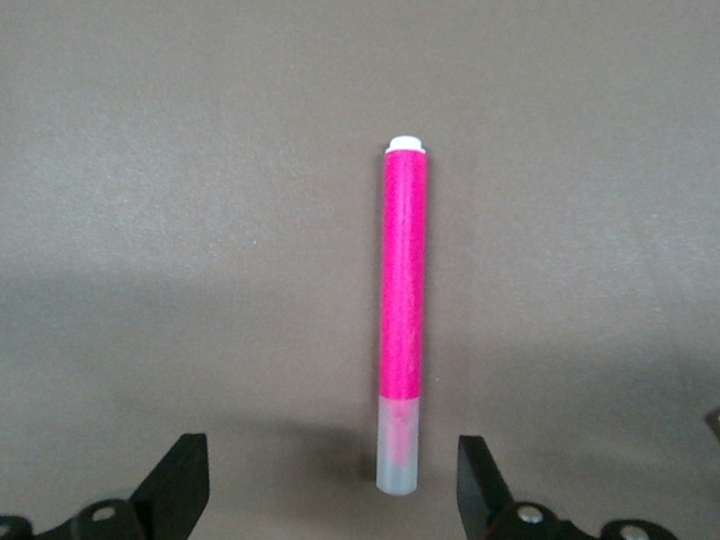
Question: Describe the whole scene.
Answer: A bright pink marker with a whitish translucent cap lies on a plain grey-brown surface, with its cap end towards the bottom of the picture. Two black gripper fingers reach in from the bottom edge, one on each side. A small dark object is just visible at the right edge.

Question: How far off is pixel column 210, row 354 from whoever took this picture, in inches? Reply in plain English.
Answer: It's 8.0 in away.

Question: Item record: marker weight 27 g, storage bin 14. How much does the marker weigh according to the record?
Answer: 27 g

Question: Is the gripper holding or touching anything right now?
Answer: No, the gripper's fingers are open and are not holding anything.

Question: From this vantage point, how far off is the pink pen at column 400, row 318, in inches? Reply in plain English.
Answer: It's about 7.4 in away.

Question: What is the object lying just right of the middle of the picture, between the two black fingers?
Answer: It is a pink marker with a translucent cap.

Question: Tell me how far into the scene pixel column 682, row 16 sits, measured from the camera. Report lengths in inches. Reply in plain English.
Answer: 7.5 in or so.

